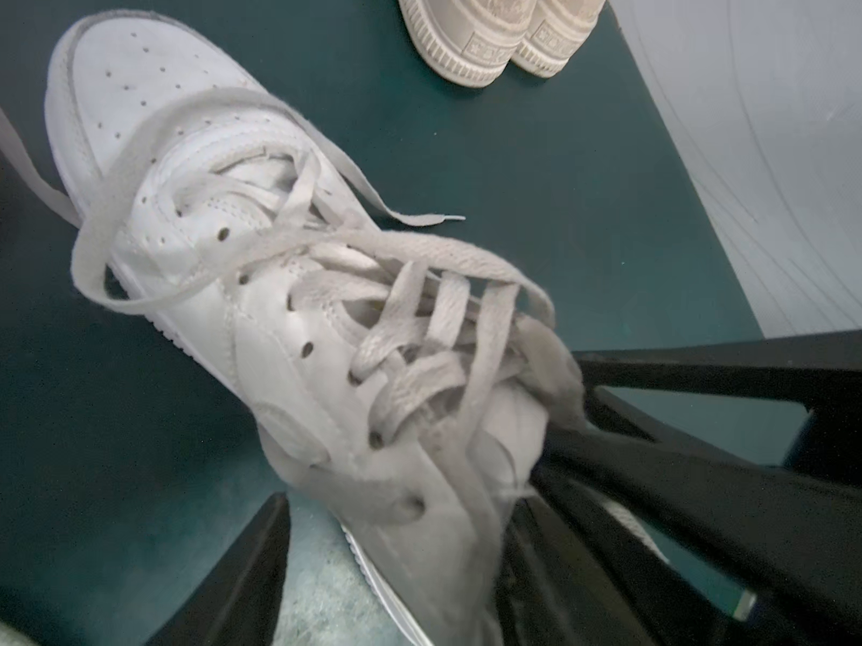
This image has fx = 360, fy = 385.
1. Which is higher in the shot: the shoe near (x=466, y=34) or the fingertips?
In the shot, the shoe near (x=466, y=34) appears higher than the fingertips.
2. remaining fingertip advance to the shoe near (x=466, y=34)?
The along-axis distance from the fingertips to the shoe near (x=466, y=34) works out to 0.194 m.
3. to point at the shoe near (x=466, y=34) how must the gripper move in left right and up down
The planar move that aligns the end effector with the shoe near (x=466, y=34) is 0.042 m right and 0.130 m up.
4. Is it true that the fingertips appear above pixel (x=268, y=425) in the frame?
No.
